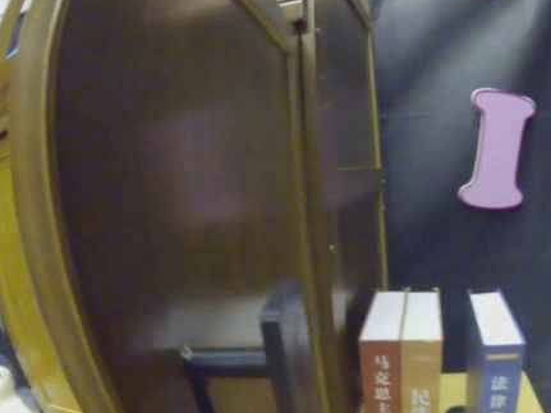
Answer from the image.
Tell me: point x=421, y=169 or point x=422, y=345, which is nearer the camera? Answer: point x=422, y=345
whether point x=497, y=374 is farther from the viewer than point x=444, y=165
(Y/N) Answer: N
distance from camera to point x=547, y=405 (mm)? No need to be exact. Answer: approximately 727 millimetres
